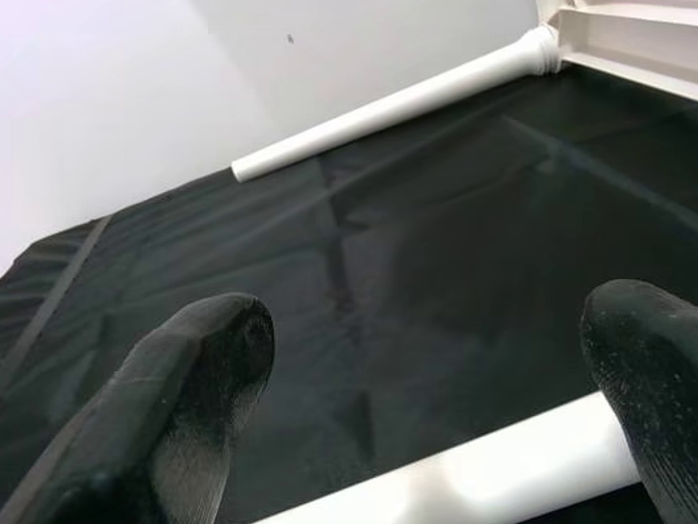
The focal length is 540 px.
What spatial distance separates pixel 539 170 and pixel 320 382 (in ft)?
0.78

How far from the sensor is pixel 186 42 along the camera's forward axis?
0.65m

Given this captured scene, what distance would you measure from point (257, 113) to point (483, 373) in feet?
1.70

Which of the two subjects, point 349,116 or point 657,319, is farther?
point 349,116

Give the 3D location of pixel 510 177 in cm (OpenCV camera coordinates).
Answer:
(12.9, -6.8, 42.3)

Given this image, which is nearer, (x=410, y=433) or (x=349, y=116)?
(x=410, y=433)

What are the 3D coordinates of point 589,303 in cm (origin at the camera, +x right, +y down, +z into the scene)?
(4.3, 0.7, 9.3)

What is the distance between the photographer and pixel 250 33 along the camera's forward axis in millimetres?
652

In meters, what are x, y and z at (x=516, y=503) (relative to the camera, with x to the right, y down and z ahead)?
(0.057, 0.082, 0.179)

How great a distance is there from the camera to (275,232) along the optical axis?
1.693ft

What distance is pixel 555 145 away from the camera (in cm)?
43.8

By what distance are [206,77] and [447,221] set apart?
41.1cm

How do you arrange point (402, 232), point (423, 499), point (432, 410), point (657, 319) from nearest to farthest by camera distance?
1. point (657, 319)
2. point (423, 499)
3. point (432, 410)
4. point (402, 232)

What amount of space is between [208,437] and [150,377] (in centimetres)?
1.3

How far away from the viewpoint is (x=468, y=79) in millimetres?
574

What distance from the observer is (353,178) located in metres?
0.55

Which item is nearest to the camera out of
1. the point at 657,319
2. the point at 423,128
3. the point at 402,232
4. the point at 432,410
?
the point at 657,319

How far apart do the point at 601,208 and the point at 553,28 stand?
32.8 centimetres

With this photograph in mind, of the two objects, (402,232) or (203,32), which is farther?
(203,32)

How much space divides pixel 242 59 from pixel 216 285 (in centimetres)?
32.9

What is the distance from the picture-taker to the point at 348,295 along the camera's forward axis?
379mm

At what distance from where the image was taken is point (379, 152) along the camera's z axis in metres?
0.58

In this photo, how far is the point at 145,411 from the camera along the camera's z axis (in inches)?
2.51
